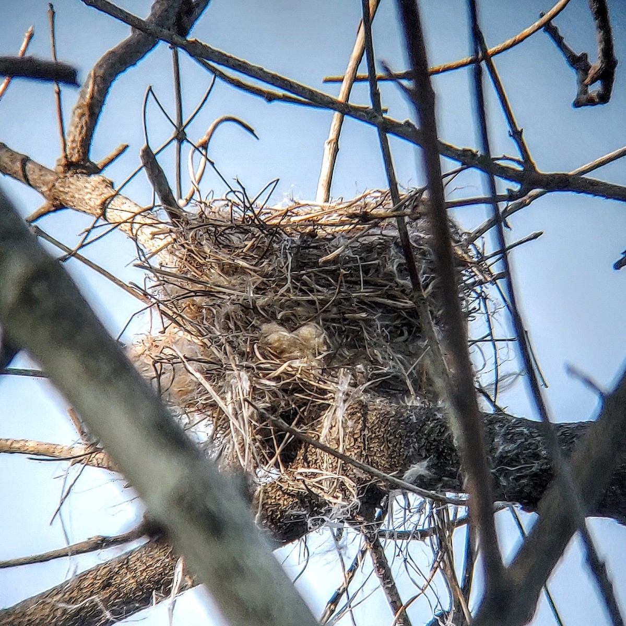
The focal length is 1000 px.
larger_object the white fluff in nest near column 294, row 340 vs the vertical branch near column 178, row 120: the vertical branch
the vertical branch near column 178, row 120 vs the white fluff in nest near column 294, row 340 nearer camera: the white fluff in nest
